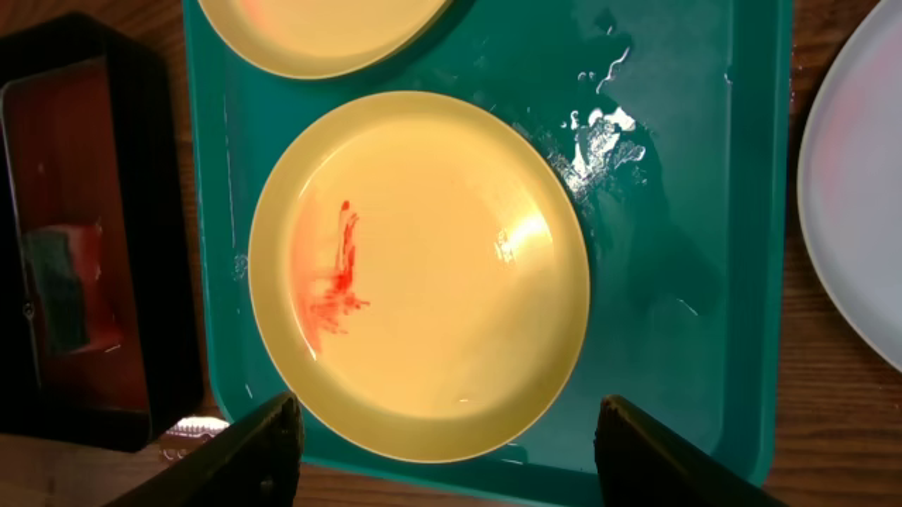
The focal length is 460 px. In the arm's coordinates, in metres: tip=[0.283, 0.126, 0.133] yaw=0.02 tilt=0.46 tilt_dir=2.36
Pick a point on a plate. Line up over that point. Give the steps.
Plate: pixel (417, 261)
Where the gripper would land: (538, 297)
Error right in the picture ≈ -0.064 m
Error up in the picture ≈ 0.014 m
Picture right, in the arm's axes = (cos(yaw), sin(yaw)) = (cos(0.02), sin(0.02)) = (1.000, 0.020)
Picture up, in the arm's axes = (-sin(yaw), cos(yaw)) = (-0.020, 1.000)
Move = error right · picture right + error up · picture up = -0.064 · (1.000, 0.020) + 0.014 · (-0.020, 1.000) = (-0.064, 0.013) m
Goal = tip + move = (0.283, 0.126) + (-0.064, 0.013) = (0.219, 0.139) m
Distance to move = √((-0.064)² + 0.013²) = 0.065 m
Already lined up (within 0.02 m)? 0.065 ≥ 0.02, so no
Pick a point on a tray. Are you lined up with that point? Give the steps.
Tray: pixel (637, 85)
Where the gripper would land: (538, 297)
Error right in the picture ≈ 0.041 m
Error up in the picture ≈ 0.097 m
Picture right, in the arm's axes = (cos(yaw), sin(yaw)) = (cos(0.02), sin(0.02)) = (1.000, 0.020)
Picture up, in the arm's axes = (-sin(yaw), cos(yaw)) = (-0.020, 1.000)
Move = error right · picture right + error up · picture up = 0.041 · (1.000, 0.020) + 0.097 · (-0.020, 1.000) = (0.039, 0.098) m
Goal = tip + move = (0.283, 0.126) + (0.039, 0.098) = (0.322, 0.224) m
Distance to move = √(0.039² + 0.098²) = 0.105 m
Lined up (within 0.02 m)? 0.105 ≥ 0.02, so no
